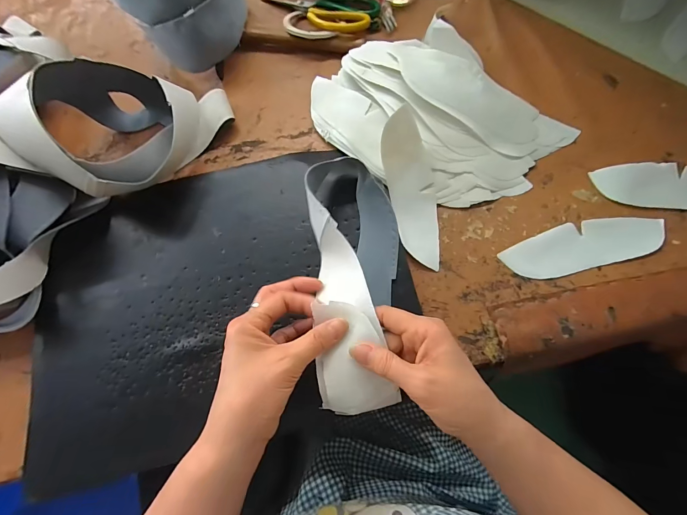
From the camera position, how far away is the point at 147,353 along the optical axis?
1.133 ft

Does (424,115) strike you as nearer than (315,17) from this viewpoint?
Yes

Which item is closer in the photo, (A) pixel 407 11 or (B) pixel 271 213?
(B) pixel 271 213

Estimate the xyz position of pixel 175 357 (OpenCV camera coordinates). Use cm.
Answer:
(-17.6, 10.5, 34.2)

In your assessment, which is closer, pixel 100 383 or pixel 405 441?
pixel 100 383

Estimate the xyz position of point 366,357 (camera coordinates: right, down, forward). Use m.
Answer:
(0.019, 0.081, 0.263)

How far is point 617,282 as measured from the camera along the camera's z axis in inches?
14.53

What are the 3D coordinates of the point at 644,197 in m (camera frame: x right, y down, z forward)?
(0.379, -0.076, 0.405)

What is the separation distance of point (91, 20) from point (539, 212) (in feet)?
2.421

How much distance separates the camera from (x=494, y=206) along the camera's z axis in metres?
0.410

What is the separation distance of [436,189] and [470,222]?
5.9 cm

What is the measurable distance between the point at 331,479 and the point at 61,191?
17.36 inches

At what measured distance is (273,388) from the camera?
0.764 ft

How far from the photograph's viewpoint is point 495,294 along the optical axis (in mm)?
375

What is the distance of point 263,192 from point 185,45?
0.226m

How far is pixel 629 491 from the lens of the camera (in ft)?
2.891

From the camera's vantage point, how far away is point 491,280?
382 mm

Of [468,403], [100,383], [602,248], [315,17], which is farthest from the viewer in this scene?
[315,17]

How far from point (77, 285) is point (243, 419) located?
0.952 feet

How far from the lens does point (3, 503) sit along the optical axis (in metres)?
0.834

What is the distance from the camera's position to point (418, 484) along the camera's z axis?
14.66 inches

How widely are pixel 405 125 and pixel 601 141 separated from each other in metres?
0.290

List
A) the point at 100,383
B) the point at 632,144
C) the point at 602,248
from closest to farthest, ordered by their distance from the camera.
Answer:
the point at 100,383 → the point at 602,248 → the point at 632,144
